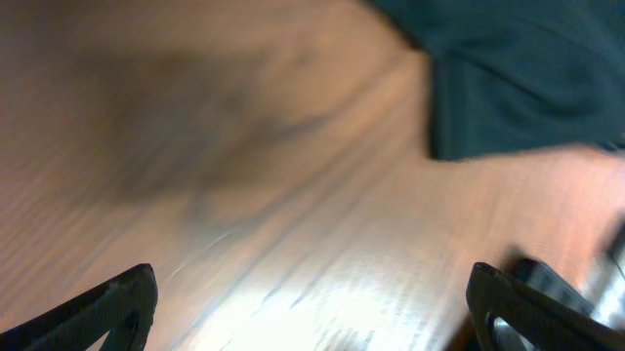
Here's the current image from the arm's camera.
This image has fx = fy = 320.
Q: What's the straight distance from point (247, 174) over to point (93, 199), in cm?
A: Roughly 8.7 cm in a straight line.
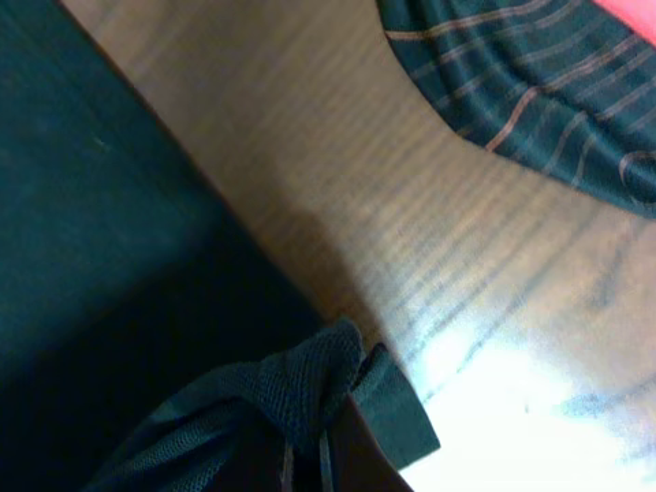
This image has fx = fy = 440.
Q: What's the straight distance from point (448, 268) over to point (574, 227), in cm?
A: Roughly 4.8 cm in a straight line.
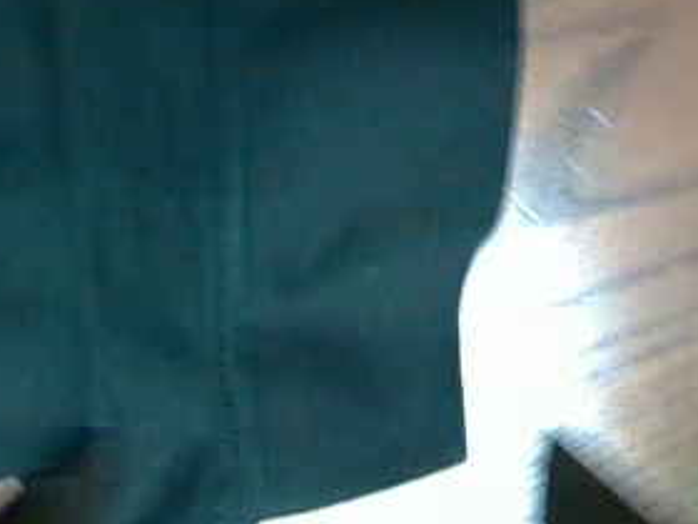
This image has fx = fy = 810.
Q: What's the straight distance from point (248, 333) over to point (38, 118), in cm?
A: Roughly 6.9 cm in a straight line.
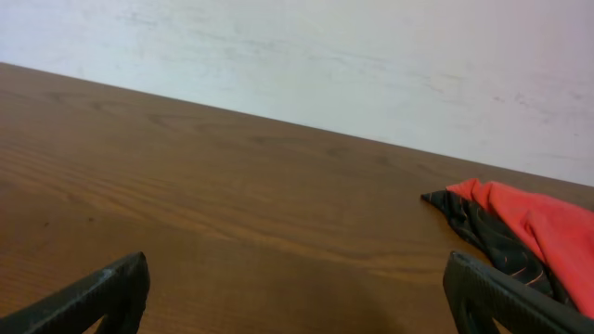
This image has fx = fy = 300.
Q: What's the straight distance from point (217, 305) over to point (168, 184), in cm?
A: Roughly 18.8 cm in a straight line.
